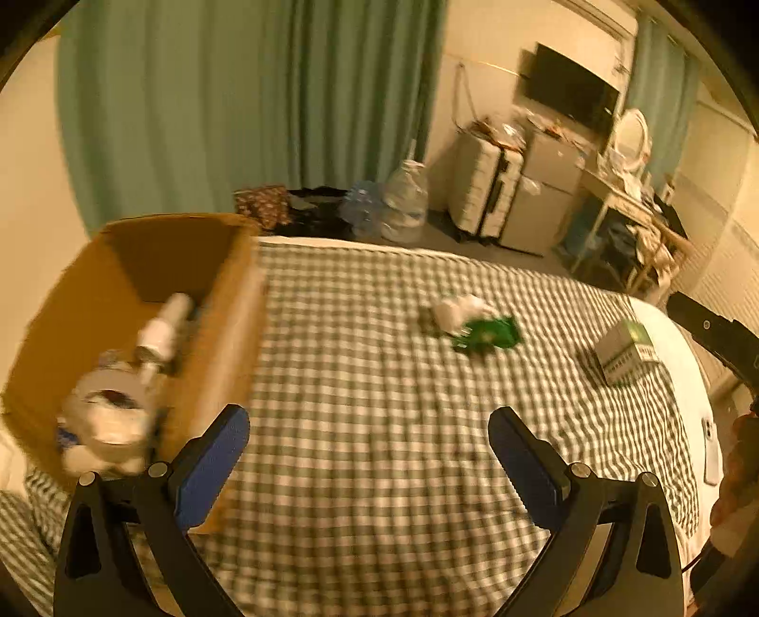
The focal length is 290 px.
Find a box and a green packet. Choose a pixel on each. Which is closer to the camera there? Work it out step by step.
Box: pixel (620, 345), depth ≈ 29.9 cm
Green packet: pixel (480, 335), depth ≈ 34.2 cm
Comparison: 29.9 < 34.2
Answer: box
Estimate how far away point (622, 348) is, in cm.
29.5
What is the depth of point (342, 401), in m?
0.297
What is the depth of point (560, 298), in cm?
43.6
